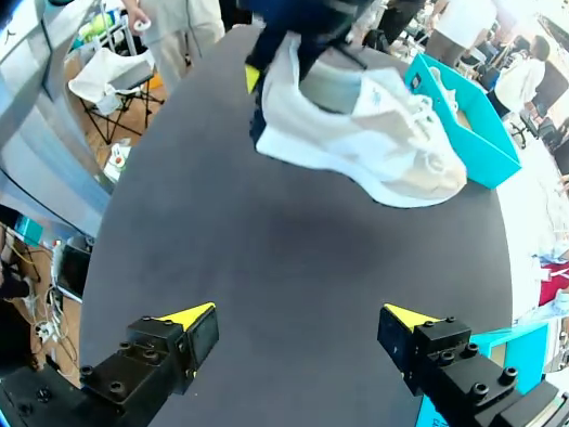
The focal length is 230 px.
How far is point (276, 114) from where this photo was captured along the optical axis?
0.209 m

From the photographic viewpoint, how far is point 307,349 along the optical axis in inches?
11.57

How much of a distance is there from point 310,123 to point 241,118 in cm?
30.9

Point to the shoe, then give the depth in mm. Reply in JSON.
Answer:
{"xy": [371, 133], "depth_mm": 190}

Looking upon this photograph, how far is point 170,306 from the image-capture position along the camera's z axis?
0.299 m

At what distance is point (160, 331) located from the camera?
2.64 inches

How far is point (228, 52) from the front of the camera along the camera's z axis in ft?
1.906

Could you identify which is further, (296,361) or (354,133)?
(296,361)

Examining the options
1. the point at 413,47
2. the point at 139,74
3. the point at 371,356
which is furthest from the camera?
the point at 413,47

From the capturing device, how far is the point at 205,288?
317 millimetres

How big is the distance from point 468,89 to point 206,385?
3.524ft

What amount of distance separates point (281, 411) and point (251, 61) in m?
0.462

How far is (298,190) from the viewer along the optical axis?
1.304 feet

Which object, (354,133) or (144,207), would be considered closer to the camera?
(354,133)

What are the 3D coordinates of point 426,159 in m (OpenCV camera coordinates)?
(0.147, -0.058, 0.200)

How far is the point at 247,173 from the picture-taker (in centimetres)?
40.1

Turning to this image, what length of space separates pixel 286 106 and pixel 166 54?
102.2cm

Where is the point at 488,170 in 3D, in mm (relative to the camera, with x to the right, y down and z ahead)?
(535, -125, 417)
